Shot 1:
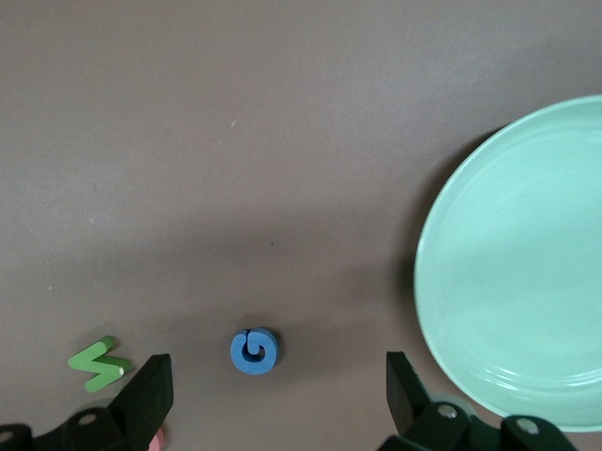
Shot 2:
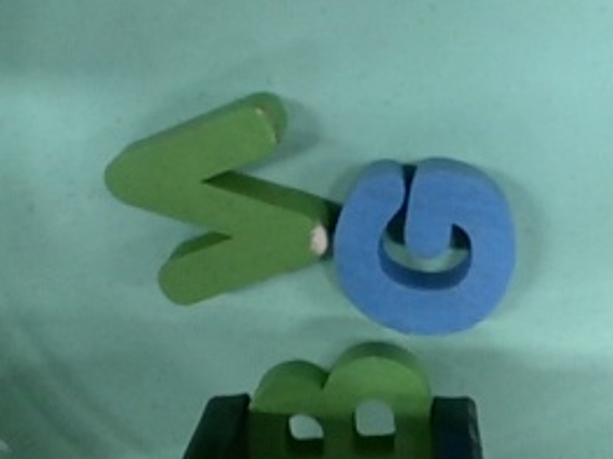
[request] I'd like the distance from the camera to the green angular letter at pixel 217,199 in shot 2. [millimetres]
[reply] 156 mm.
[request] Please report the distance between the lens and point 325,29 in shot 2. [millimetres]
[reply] 149 mm.
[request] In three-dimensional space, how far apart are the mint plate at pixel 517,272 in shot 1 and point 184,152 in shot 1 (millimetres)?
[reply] 226 mm.
